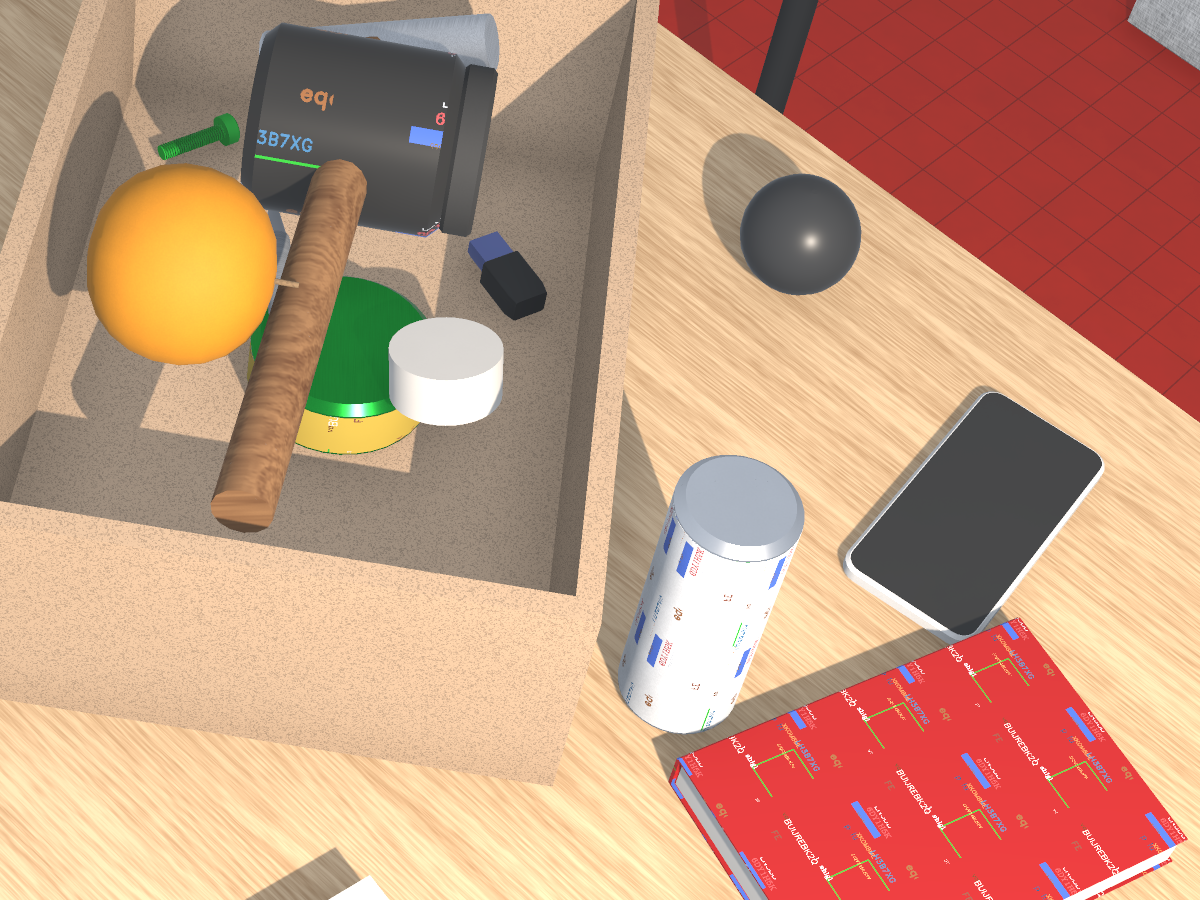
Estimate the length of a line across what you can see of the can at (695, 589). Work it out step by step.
Actual size ≈ 5.2 cm
Edges: (649, 572), (768, 617)
Size in pixels = √((768 - 649)² + (617 - 572)²) = 127 px
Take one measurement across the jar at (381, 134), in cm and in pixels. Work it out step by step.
Actual size ≈ 10.5 cm
Edges: (248, 111), (484, 153)
Size in pixels = √((484 - 248)² + (153 - 111)²) = 240 px
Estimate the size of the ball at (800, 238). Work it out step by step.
Actual size ≈ 5.8 cm
Edges: (800, 174), (800, 294)
Size in pixels = 294 - 174 = 120 px
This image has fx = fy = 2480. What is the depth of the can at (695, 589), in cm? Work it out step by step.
Distance = focal length × actual size / size in pixels = 2480 × 5.2 / 127 = 101.5 cm
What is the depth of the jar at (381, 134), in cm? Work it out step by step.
Distance = focal length × actual size / size in pixels = 2480 × 10.5 / 240 = 108.5 cm
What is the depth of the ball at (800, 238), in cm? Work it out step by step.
Distance = focal length × actual size / size in pixels = 2480 × 5.8 / 120 = 119.9 cm
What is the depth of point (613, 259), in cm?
106.8
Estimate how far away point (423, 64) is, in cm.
110.6
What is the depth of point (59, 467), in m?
1.093
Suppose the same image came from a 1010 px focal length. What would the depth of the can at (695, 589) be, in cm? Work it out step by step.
Distance = focal length × actual size / size in pixels = 1010 × 5.2 / 127 = 41.4 cm
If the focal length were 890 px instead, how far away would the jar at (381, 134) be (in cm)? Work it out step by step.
Distance = focal length × actual size / size in pixels = 890 × 10.5 / 240 = 38.9 cm
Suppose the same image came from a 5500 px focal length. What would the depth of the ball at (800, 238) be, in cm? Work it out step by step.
Distance = focal length × actual size / size in pixels = 5500 × 5.8 / 120 = 265.8 cm
